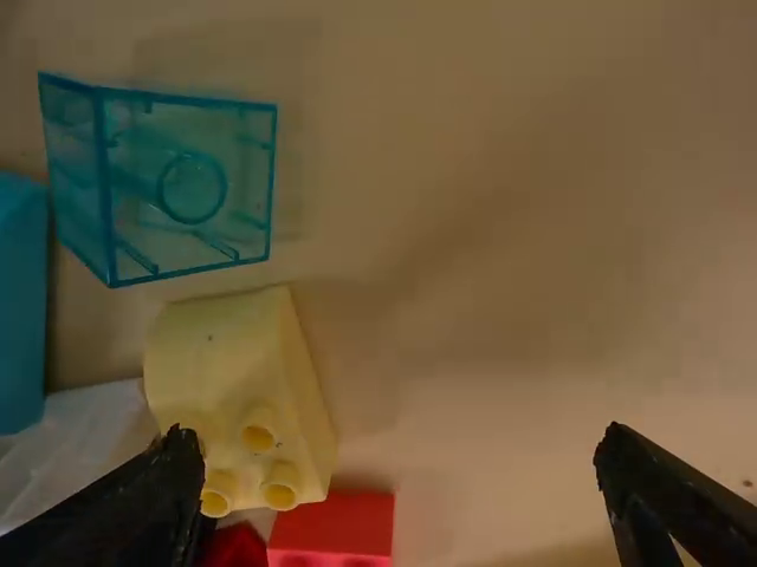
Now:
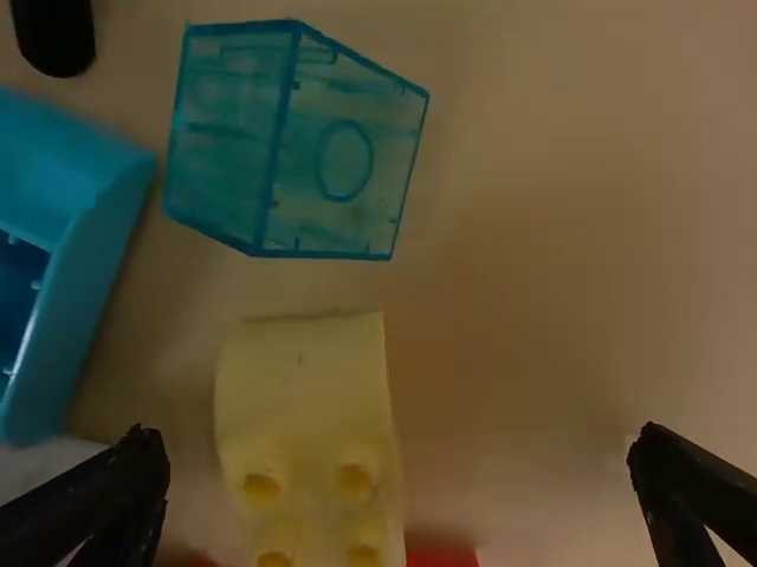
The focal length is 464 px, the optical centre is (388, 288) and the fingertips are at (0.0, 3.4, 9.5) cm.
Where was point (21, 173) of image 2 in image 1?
out of view
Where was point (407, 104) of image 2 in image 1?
[252, 122]
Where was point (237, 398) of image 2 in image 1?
[163, 380]
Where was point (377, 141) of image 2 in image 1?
[227, 162]
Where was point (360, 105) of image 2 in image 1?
[198, 136]
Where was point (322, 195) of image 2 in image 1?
[177, 221]
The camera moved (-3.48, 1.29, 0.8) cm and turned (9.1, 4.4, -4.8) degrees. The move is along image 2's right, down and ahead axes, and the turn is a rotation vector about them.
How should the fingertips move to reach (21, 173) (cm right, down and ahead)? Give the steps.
In image 1: out of view, so can't triangulate
Depth ≈ 7.8 cm
Right of the camera = (x - centre x) · depth / focal length = (21 - 388) · 7.8 / 464 = -6.2 cm
Down from the camera = (y - centre y) · depth / focal length = (173 - 288) · 7.8 / 464 = -1.9 cm
From the fingertips = (right, down, depth) - fingertips = (-6.2, -1.9, 7.8) - (0.0, 3.4, 9.5) = (-6.2, -5.3, -1.7) cm
Would closing now pinch that exact spot? no
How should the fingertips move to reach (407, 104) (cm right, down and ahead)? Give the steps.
In image 1: (252, 122)
Lens distortion: small
Corrected for the turn = (252, 122) rotated by (-9.1, -4.4, 4.8) degrees = (231, 186)
Parallax in x = 231 - 407 = -176 px
Pixels from centre = 231 - 388 = -157 px
Depth = (focal length · move right - pixels from centre · move ahead) / parallax = (464 · (-3.48) - (-157) · 0.8) / (-176) = (-1614.72 - (-125.6)) / (-176) = -1489.12 / (-176) = 8.5 cm
Right of the camera = (x - centre x) · depth / focal length = (407 - 388) · 8.5 / 464 = 0.3 cm
Down from the camera = (y - centre y) · depth / focal length = (104 - 288) · 8.5 / 464 = -3.4 cm
From the fingertips = (right, down, depth) - fingertips = (0.3, -3.4, 8.5) - (0.0, 3.4, 9.5) = (0.3, -6.8, -1.0) cm
Would closing now pinch that exact spot? no
